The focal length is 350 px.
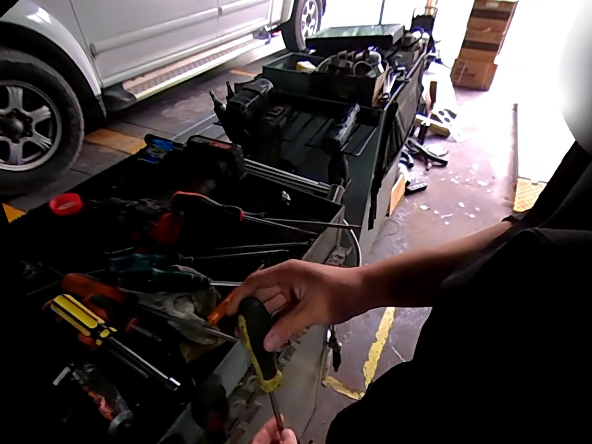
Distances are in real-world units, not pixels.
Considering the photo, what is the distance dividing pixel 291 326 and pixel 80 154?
90.66 inches

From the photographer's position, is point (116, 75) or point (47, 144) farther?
point (116, 75)

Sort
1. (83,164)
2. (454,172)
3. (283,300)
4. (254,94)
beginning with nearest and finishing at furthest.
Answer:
1. (283,300)
2. (254,94)
3. (83,164)
4. (454,172)

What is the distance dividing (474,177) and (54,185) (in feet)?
9.117

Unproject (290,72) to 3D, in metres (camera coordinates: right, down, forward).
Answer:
(-0.018, -0.442, 1.043)

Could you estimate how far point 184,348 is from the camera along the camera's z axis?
410 mm

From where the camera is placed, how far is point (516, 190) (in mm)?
2409

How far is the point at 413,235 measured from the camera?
2105mm

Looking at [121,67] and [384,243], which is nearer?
[384,243]

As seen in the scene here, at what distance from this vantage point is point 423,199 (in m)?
2.387

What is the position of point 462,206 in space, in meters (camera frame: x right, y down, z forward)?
(1.125, -0.104, 2.376)

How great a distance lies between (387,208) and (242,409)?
1783 mm

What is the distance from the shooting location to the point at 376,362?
4.745 ft

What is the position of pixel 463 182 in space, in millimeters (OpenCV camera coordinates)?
(1227, -292, 2577)

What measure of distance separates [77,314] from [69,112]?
2.074 metres

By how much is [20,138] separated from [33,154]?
107 millimetres

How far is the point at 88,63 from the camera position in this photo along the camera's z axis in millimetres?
2103

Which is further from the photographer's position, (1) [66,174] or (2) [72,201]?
(1) [66,174]

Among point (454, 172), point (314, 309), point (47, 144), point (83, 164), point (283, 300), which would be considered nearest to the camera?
point (314, 309)

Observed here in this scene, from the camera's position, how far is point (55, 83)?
192.6 centimetres

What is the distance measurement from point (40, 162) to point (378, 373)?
207.5 cm

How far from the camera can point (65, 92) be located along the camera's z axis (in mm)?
2011

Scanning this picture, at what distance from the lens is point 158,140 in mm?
775
